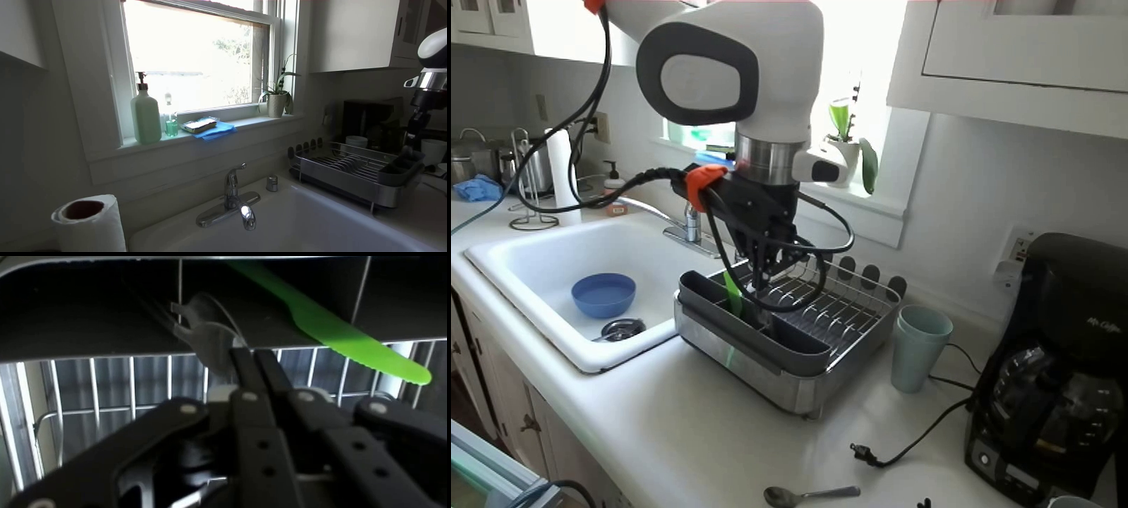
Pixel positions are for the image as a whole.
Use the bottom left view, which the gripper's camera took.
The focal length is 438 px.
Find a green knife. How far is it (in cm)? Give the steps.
Pixel: (338, 336)
Edge pixels: (229, 265), (419, 385)
Apparent size = √((419 - 229)² + (385 - 265)²) = 225 px
Real size ≈ 12.5 cm
Depth = focal length · real size / apparent size = 438 · 12.5 / 225 = 24.3 cm
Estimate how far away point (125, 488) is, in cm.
9.5
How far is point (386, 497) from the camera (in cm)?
7.9
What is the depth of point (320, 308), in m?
0.246
